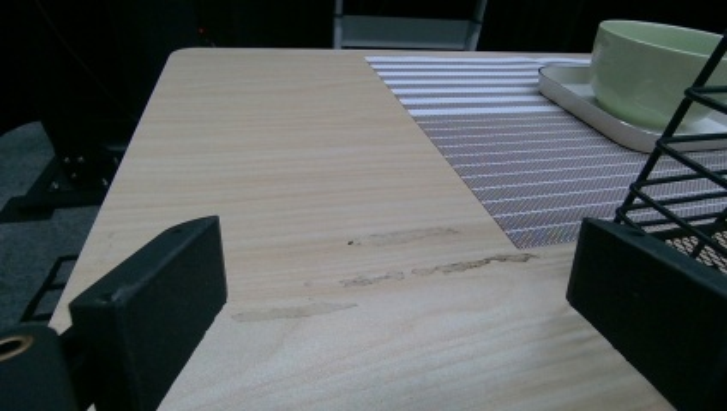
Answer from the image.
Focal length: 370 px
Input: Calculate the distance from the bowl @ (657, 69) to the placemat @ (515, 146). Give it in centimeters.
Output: 12.2cm
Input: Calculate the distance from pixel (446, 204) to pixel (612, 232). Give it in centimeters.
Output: 13.7cm
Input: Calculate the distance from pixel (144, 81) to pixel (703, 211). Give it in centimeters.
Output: 128.6cm
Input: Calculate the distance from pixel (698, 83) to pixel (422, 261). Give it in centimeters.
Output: 11.9cm
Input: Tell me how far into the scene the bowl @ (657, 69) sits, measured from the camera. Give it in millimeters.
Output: 276mm
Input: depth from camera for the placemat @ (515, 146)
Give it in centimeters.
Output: 27.6cm
